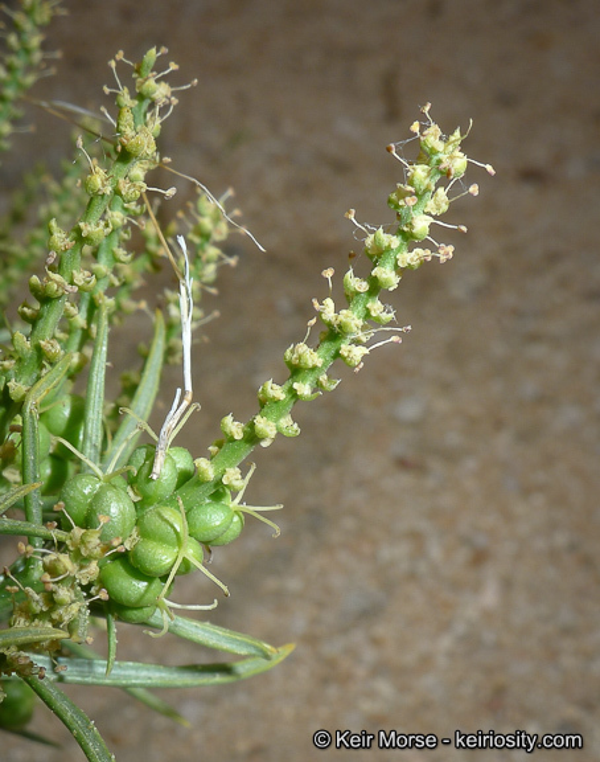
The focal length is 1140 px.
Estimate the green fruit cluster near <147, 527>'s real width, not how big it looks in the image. 1.3 cm
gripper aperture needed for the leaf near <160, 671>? 0.2 cm
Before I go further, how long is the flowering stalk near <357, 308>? 3.3 cm
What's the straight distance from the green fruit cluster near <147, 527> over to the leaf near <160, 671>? 2.0 cm
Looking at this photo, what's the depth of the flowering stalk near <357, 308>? 8.4 cm
